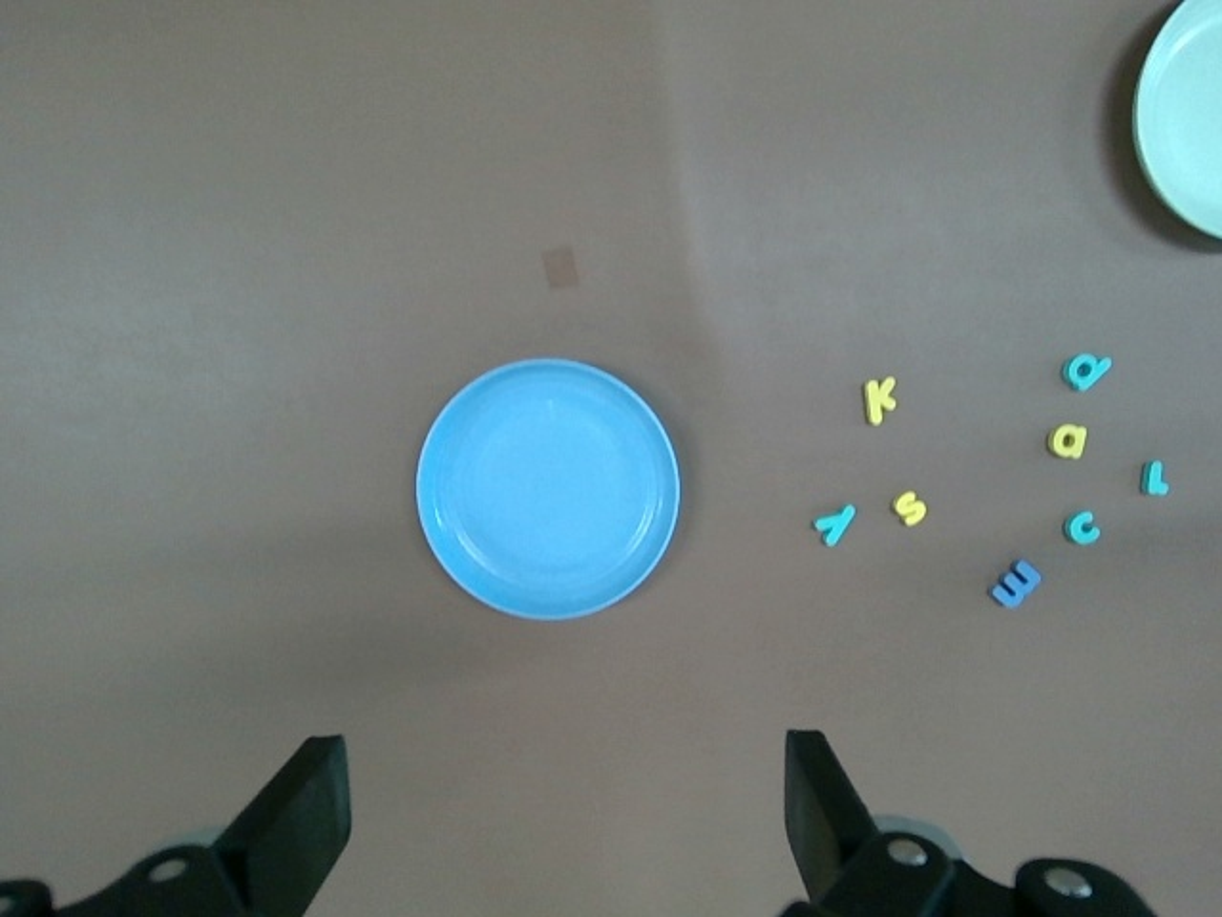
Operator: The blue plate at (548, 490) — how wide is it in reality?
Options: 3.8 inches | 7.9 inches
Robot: 7.9 inches
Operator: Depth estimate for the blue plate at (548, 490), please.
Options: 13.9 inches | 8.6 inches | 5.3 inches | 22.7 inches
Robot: 22.7 inches
